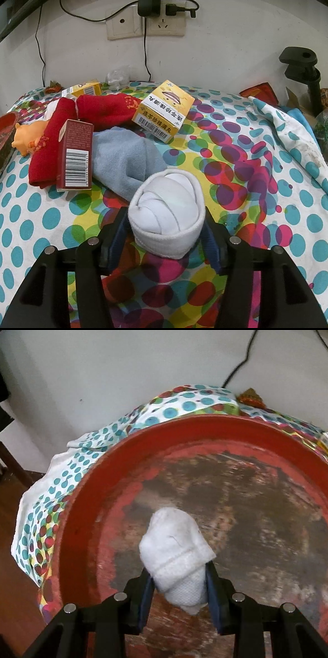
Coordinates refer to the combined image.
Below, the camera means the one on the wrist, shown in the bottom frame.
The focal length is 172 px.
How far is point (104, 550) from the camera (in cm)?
14.9
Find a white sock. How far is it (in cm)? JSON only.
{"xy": [175, 549], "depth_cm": 9.6}
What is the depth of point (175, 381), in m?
0.307
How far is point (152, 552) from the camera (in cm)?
9.7
